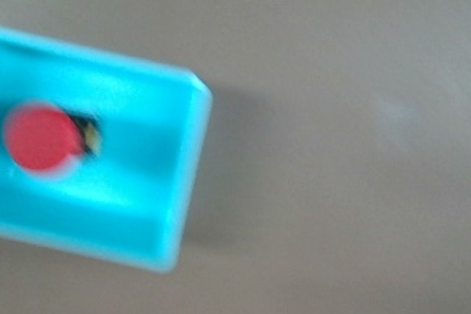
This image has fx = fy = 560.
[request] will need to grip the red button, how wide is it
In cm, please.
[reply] approximately 4.0 centimeters
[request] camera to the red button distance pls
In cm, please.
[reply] approximately 29.1 centimeters
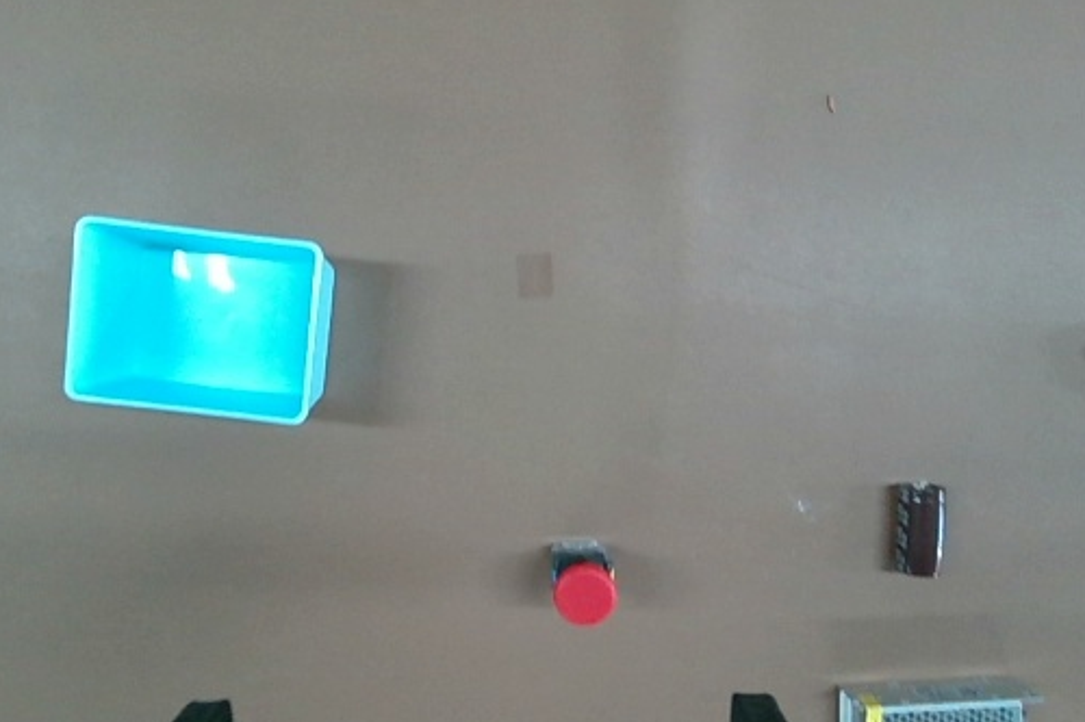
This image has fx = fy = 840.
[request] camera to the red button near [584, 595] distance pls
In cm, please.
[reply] approximately 51.8 centimeters
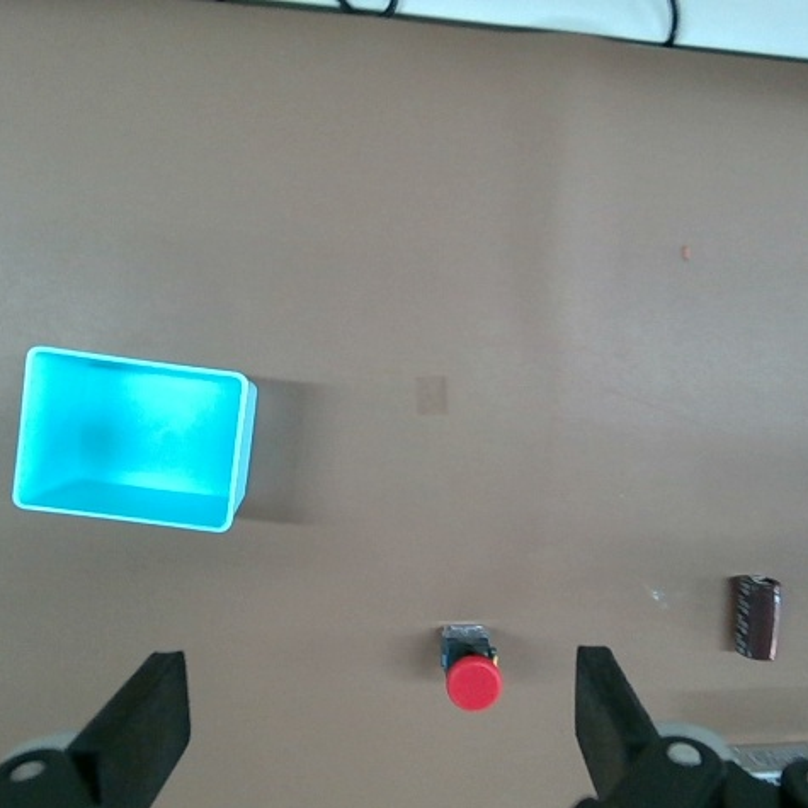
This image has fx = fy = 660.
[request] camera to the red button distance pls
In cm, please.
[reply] approximately 46.1 centimeters
